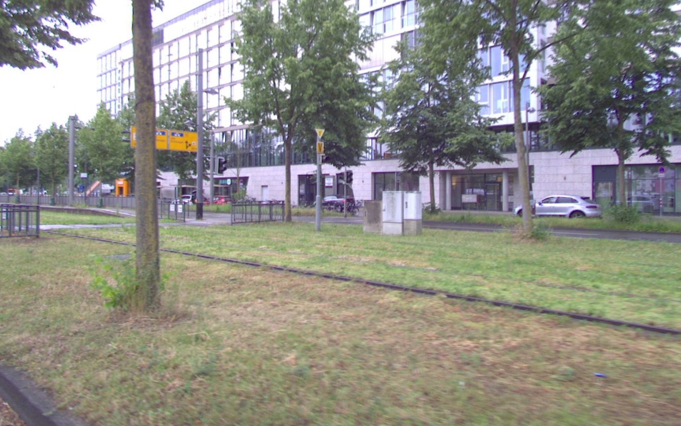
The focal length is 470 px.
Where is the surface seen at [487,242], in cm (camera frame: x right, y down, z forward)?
(409, 79, 1325)

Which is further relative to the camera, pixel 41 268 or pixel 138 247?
pixel 138 247

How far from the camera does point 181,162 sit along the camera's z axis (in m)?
49.0

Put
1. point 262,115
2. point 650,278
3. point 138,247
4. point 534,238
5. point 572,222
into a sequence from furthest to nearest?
point 572,222
point 262,115
point 534,238
point 138,247
point 650,278

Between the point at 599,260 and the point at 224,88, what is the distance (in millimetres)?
62128

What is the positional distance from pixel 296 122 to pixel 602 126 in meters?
15.0

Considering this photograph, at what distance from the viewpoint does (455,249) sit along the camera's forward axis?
11488 mm

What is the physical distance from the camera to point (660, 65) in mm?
22448

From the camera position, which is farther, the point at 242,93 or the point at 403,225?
the point at 242,93

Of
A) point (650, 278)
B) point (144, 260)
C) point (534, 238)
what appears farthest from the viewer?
point (534, 238)

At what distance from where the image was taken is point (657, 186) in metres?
32.5

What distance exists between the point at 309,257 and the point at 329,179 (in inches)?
1639

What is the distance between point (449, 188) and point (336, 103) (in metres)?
28.0

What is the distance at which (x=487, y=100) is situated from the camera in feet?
123

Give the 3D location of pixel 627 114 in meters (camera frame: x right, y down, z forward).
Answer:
(14.02, -4.70, 22.88)

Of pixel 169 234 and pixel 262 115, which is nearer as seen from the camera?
pixel 169 234

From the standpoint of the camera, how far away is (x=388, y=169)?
4693 centimetres

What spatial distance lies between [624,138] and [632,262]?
49.1 ft

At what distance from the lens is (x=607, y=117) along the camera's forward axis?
2310cm

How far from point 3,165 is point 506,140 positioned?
46.0 m

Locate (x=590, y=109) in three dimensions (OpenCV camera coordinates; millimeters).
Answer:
(11768, -4730, 22090)

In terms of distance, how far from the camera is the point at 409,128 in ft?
93.8

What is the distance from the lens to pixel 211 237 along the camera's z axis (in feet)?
46.5
